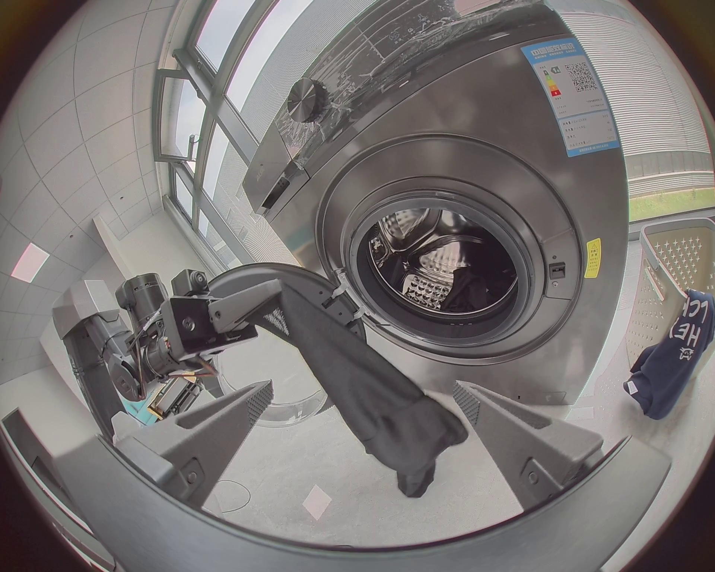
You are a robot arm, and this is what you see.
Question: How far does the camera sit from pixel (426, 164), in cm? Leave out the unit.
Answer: 19.3

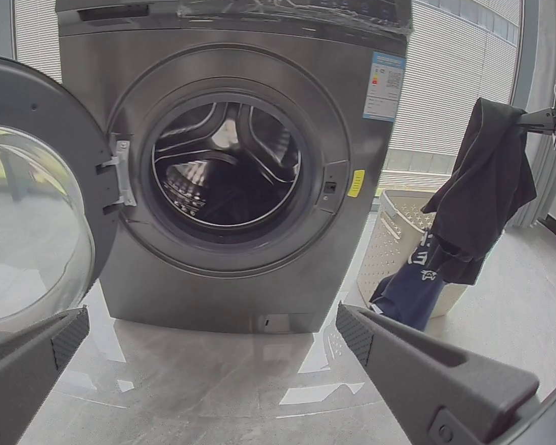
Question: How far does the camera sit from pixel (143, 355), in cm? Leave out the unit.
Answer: 59.1

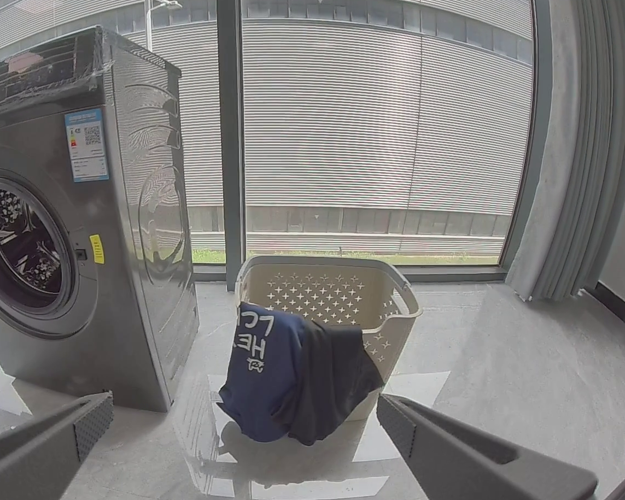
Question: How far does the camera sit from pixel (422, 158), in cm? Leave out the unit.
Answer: 124.2

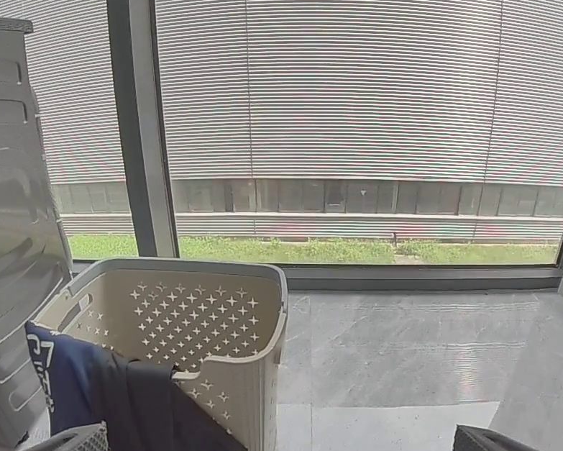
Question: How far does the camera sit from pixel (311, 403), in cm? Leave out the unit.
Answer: 78.0

